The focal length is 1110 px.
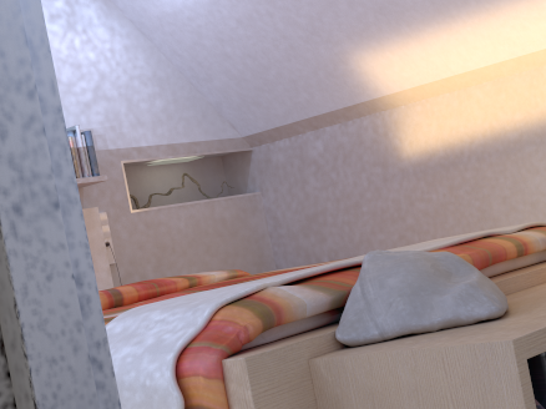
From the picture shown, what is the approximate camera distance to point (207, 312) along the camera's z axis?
2942 millimetres

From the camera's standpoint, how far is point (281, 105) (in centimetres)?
663

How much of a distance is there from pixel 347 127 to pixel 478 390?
13.5ft

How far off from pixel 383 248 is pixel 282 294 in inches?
136

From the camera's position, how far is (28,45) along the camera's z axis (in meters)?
1.16

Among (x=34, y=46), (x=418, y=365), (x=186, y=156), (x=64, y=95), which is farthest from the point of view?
(x=186, y=156)

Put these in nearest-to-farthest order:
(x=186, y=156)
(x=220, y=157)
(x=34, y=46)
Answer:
1. (x=34, y=46)
2. (x=186, y=156)
3. (x=220, y=157)

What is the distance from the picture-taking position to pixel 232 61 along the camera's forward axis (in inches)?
256

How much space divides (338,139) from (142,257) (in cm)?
133

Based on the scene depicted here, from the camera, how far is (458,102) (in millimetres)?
5930

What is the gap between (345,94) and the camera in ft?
20.7

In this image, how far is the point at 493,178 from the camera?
19.1 ft

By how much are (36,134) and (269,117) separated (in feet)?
18.5

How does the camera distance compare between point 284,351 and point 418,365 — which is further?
point 284,351

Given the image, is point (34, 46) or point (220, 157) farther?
point (220, 157)

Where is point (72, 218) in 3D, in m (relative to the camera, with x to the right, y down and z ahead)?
(-0.21, 0.02, 1.18)

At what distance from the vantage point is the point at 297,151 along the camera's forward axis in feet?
22.4

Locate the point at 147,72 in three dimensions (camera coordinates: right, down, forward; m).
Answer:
(-0.72, -0.77, 6.61)

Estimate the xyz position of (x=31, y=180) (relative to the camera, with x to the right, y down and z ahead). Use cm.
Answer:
(-24, -2, 114)

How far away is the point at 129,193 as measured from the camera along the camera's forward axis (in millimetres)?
6375

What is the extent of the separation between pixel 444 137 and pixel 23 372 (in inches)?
200

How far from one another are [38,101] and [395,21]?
15.5ft
